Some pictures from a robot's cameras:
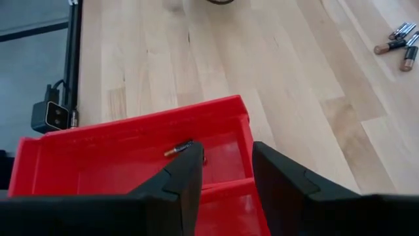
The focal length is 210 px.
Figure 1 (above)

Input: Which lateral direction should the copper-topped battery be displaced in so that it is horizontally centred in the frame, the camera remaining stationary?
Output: left
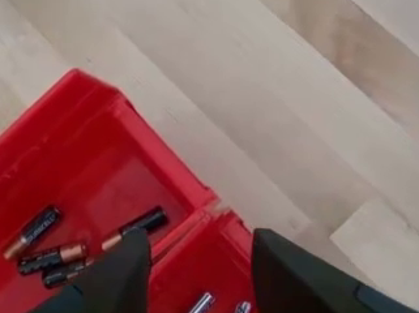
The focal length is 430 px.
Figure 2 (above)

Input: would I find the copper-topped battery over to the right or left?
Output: left
